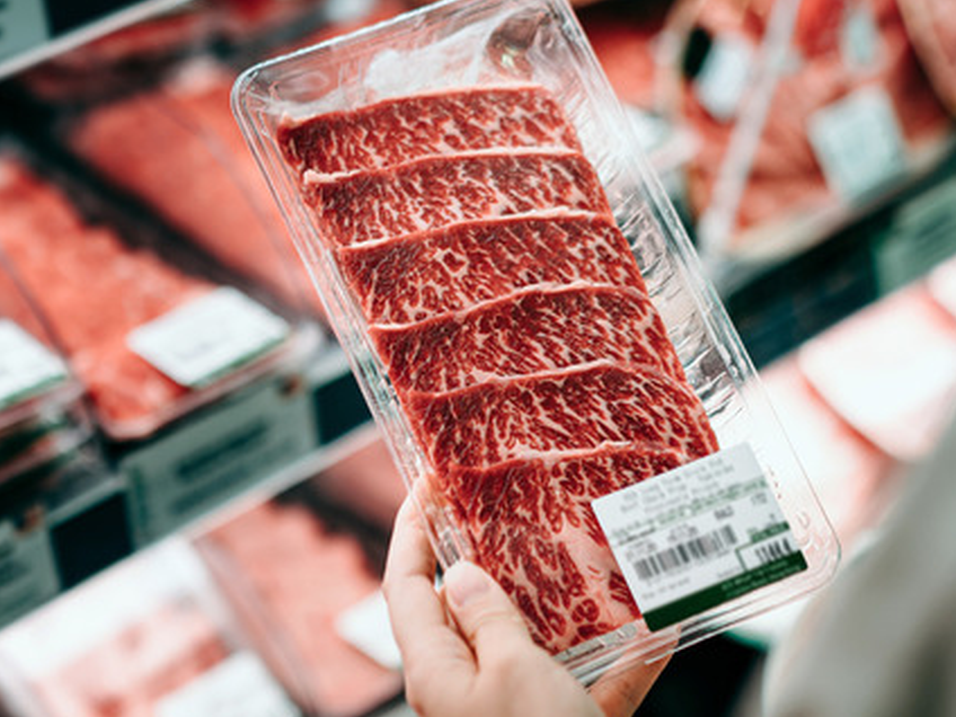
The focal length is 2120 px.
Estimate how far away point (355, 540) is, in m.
1.277
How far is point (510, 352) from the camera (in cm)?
77.4
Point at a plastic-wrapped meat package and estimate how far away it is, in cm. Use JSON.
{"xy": [84, 287], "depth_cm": 106.0}
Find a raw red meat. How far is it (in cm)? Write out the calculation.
Position in the image: (510, 339)
Edge pixels: (411, 100), (623, 623)
Apparent size = sqrt((623 - 411)^2 + (623 - 100)^2) = 564 px
Physical size: about 20.5 cm
Distance from the camera = focal length * physical size / apparent size = 2120 * 20.5 / 564 = 77.1 cm
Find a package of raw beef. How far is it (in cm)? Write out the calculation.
Position in the image: (535, 328)
Edge pixels: (366, 30), (711, 632)
Apparent size = sqrt((711 - 366)^2 + (632 - 30)^2) = 694 px
Physical size: about 25.5 cm
Distance from the camera = focal length * physical size / apparent size = 2120 * 25.5 / 694 = 77.9 cm
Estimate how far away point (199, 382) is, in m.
0.976
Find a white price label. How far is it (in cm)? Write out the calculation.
Position in the image: (700, 535)
Edge pixels: (616, 558), (783, 515)
Apparent size = sqrt((783 - 616)^2 + (558 - 515)^2) = 172 px
Physical size: about 5.9 cm
Distance from the camera = focal length * physical size / apparent size = 2120 * 5.9 / 172 = 72.7 cm
